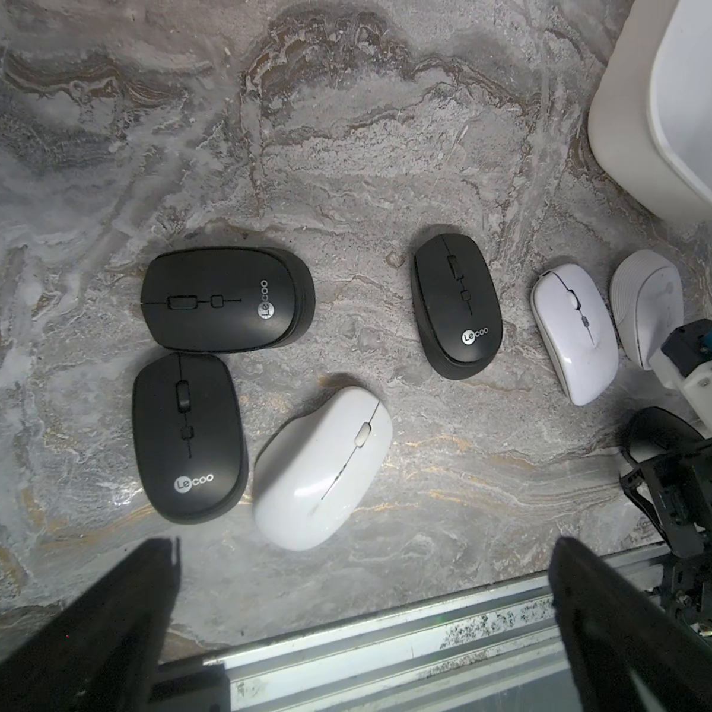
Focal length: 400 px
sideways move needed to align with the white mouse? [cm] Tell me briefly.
For the white mouse: 2.6cm left.

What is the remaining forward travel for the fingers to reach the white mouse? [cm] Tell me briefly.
12.5cm more.

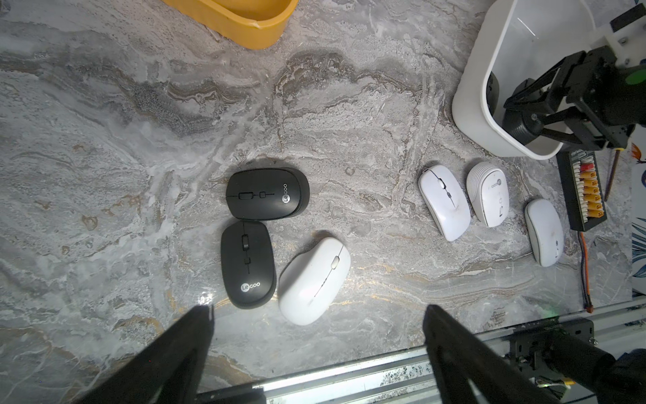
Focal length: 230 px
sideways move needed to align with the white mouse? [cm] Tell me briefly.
For the white mouse: 0.5cm left.

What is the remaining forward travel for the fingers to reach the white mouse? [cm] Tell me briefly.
13.4cm more.

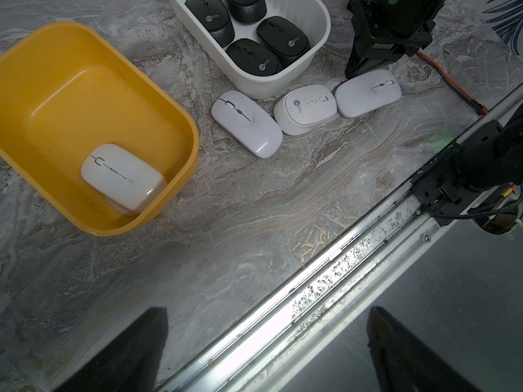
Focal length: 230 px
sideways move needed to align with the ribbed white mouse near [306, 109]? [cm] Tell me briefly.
For the ribbed white mouse near [306, 109]: 5.5cm right.

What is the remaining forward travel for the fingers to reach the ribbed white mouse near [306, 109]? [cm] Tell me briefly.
27.9cm more.

